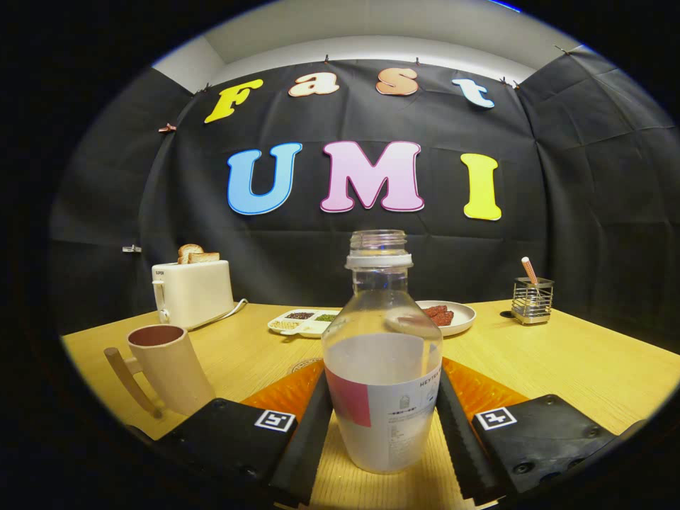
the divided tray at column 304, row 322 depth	0.493 meters.
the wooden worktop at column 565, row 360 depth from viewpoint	0.182 meters.
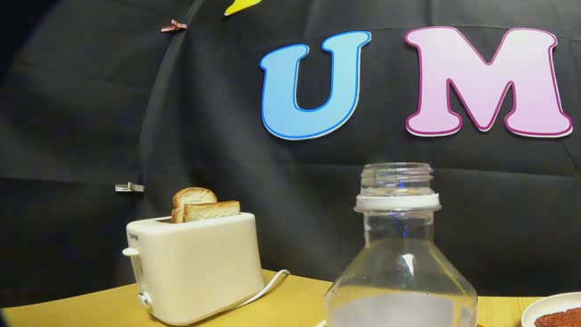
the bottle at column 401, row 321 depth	0.076 meters.
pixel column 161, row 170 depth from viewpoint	1.094 meters.
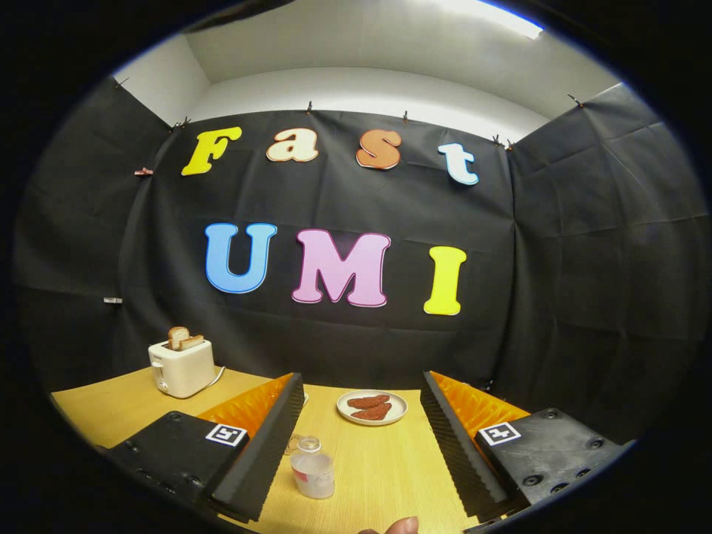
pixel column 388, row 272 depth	0.895 meters.
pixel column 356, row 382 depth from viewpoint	0.839 meters.
